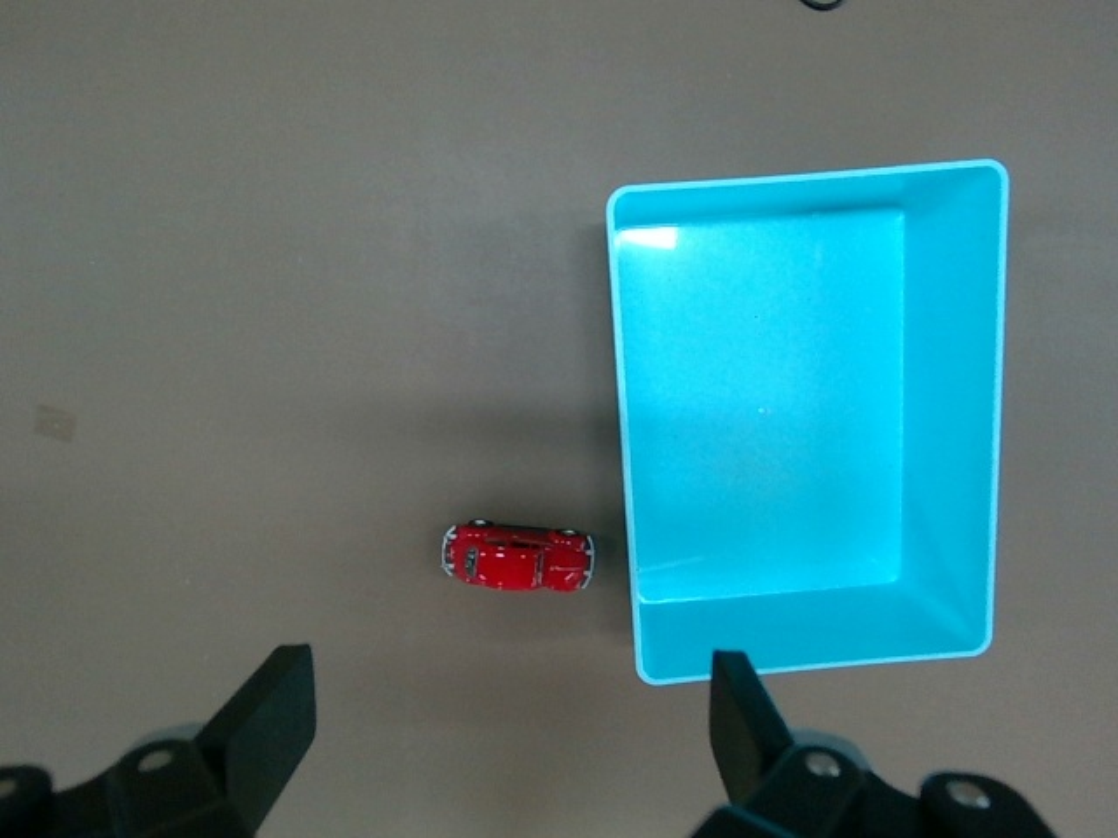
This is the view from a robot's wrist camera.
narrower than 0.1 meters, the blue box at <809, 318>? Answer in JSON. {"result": false}
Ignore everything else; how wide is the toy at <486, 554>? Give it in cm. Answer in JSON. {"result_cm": 4.7}
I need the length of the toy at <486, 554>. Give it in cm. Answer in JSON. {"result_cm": 11.4}
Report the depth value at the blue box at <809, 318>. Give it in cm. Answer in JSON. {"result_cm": 50.9}
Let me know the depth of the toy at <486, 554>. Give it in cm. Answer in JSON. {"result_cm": 49.8}
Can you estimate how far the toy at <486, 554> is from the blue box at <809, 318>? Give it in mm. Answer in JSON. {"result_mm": 299}
